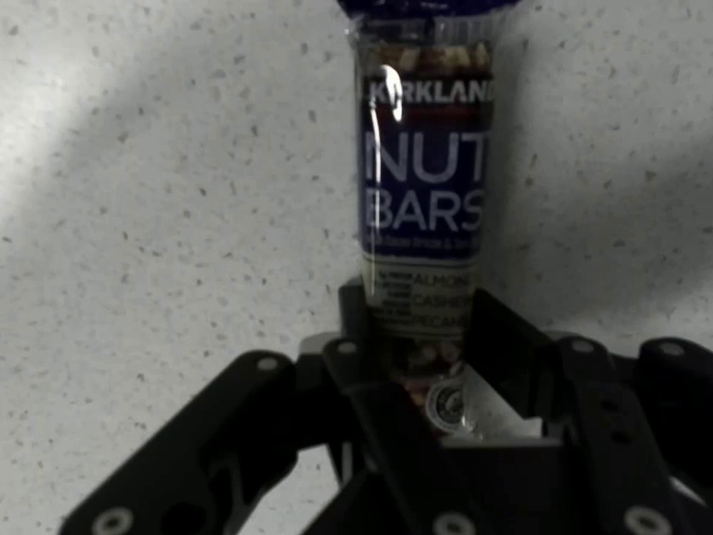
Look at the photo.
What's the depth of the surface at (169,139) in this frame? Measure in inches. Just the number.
5.9
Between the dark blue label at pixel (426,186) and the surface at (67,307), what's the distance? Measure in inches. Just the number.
4.8
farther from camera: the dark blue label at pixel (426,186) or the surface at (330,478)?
surface at (330,478)
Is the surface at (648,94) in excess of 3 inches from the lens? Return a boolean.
True
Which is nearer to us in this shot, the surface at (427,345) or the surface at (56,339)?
surface at (427,345)
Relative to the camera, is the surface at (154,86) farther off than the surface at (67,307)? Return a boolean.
False
